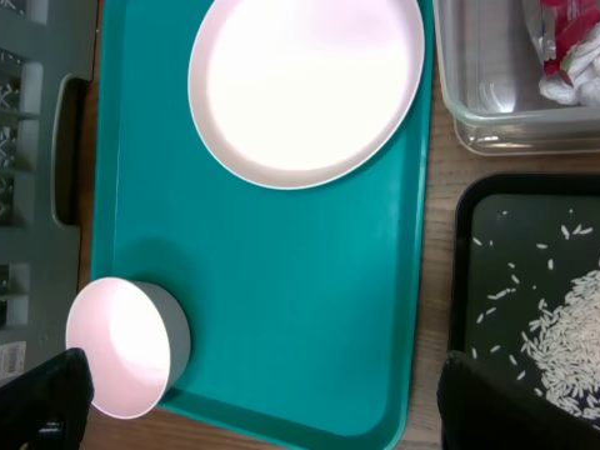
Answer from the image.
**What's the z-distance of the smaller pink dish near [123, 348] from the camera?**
14.7 inches.

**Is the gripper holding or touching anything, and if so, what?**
The gripper does not appear to be holding anything.

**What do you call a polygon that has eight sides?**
A polygon with eight sides is called an octagon.

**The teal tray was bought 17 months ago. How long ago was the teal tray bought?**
17 months ago

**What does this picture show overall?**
It shows a tabletop seen from above, with a plate and a cup on a teal tray, surrounded by a grey crate, a clear container and a black tray of white grains.

